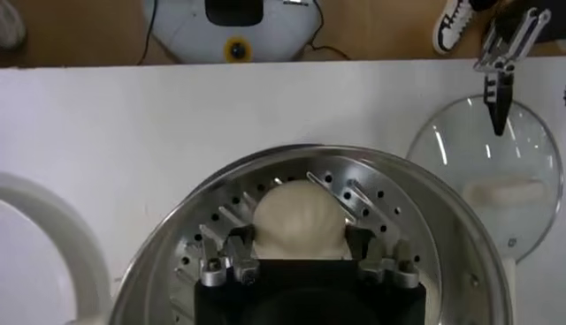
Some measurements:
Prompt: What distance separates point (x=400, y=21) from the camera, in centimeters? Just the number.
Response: 118.6

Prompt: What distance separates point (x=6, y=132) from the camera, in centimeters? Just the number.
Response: 34.9

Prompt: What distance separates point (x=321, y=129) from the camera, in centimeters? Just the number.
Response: 41.6

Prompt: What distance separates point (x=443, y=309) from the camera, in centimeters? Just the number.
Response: 28.5

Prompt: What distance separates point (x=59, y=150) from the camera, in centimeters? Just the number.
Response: 36.0

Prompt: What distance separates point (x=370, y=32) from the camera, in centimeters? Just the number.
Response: 116.1

